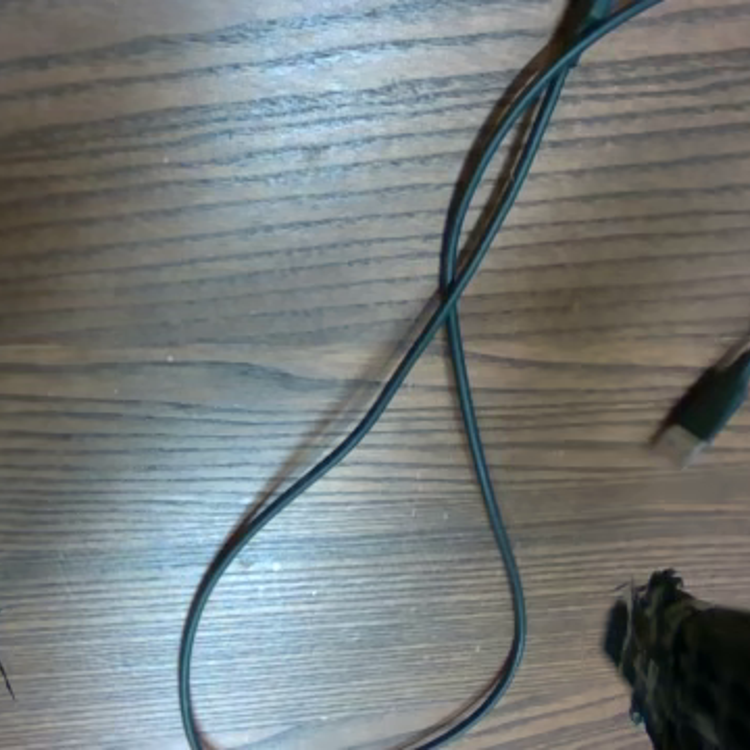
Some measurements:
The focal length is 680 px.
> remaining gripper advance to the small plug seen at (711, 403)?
That'd be 0.150 meters.
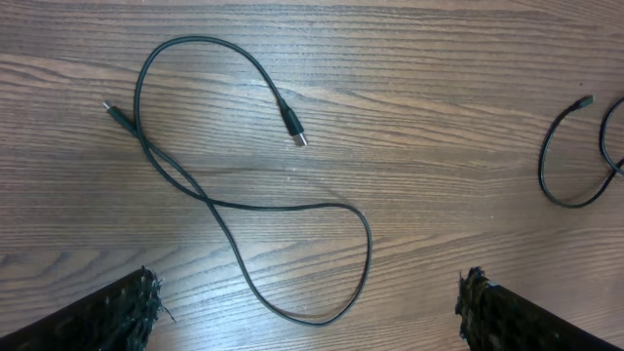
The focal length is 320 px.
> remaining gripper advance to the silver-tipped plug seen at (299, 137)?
That'd be 0.228 meters.
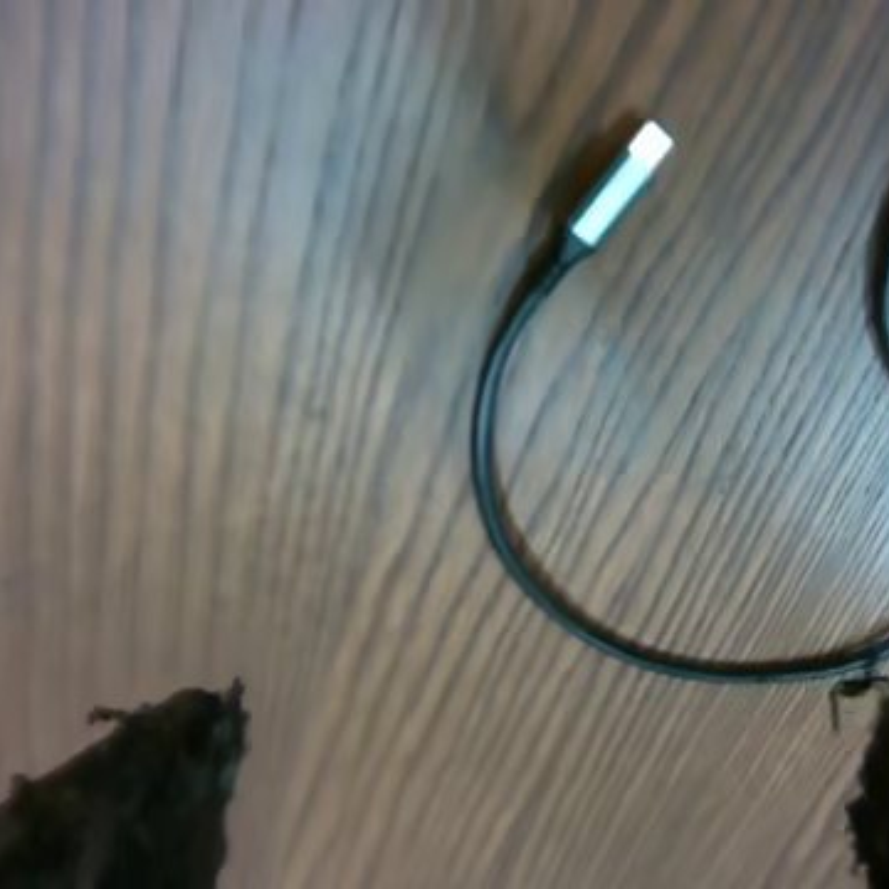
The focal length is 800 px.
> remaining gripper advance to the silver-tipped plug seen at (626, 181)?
That'd be 0.108 meters.
